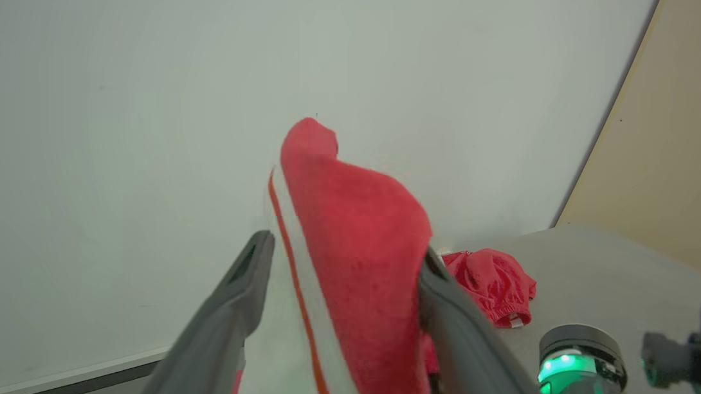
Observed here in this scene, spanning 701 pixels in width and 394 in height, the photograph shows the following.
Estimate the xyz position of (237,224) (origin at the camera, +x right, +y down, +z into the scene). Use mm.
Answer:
(-237, 58, 640)

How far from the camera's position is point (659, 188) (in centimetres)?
119.9

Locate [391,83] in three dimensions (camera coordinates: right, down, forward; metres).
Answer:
(0.093, -0.256, 0.731)

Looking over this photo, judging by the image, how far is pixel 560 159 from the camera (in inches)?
54.08

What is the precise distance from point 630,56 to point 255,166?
166.2cm

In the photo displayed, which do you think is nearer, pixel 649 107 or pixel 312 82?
pixel 312 82

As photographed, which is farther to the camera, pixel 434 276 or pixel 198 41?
pixel 198 41

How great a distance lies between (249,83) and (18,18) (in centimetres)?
31.4

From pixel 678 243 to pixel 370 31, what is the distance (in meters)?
1.31

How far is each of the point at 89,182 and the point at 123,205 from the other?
0.06 m

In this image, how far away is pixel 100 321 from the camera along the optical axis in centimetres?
54.6

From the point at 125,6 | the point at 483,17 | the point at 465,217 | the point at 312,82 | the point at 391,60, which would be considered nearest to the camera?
the point at 125,6

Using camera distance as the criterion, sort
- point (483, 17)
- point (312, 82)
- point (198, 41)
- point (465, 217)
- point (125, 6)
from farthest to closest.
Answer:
1. point (465, 217)
2. point (483, 17)
3. point (312, 82)
4. point (198, 41)
5. point (125, 6)

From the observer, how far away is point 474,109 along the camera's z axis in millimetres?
928

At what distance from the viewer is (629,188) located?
130.6 cm

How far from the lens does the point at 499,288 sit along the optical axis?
500 millimetres

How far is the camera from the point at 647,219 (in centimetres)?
123.3

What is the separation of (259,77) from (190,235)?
329mm

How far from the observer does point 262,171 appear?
62.9 cm

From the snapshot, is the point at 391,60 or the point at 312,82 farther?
the point at 391,60

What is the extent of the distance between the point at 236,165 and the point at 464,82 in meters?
0.63

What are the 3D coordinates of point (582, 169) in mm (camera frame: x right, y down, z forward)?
(1051, -124, 1470)

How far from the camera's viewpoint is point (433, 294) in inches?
3.27
